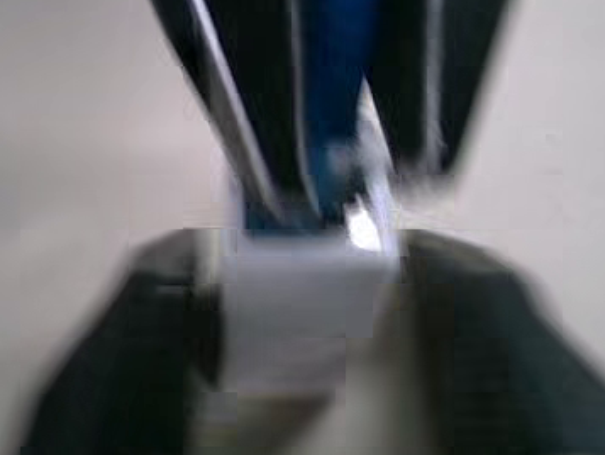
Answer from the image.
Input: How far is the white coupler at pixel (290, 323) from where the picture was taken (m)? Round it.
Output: 0.08 m.
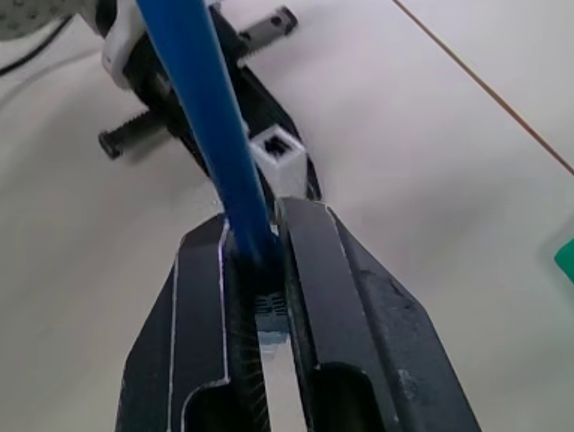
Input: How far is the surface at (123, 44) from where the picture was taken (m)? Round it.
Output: 0.27 m.
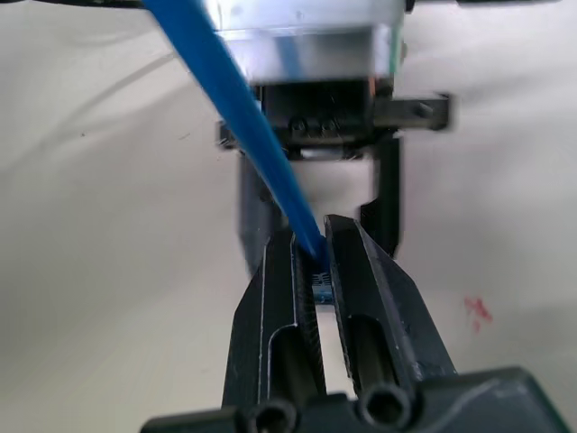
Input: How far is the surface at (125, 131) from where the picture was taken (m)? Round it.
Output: 0.22 m.
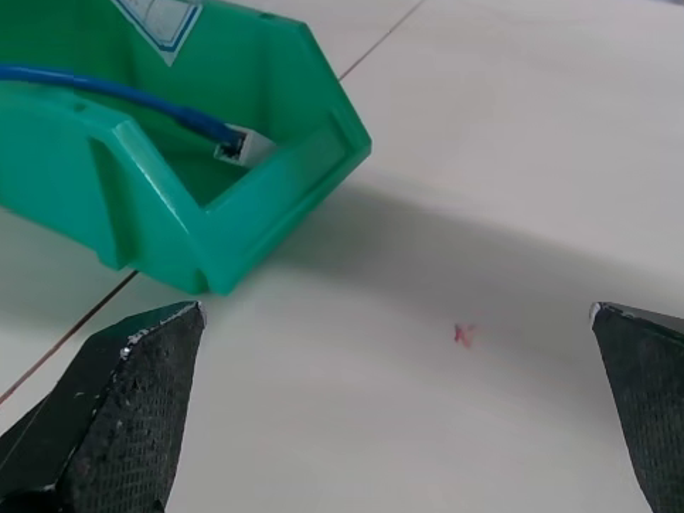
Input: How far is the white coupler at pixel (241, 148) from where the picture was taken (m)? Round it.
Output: 0.26 m.
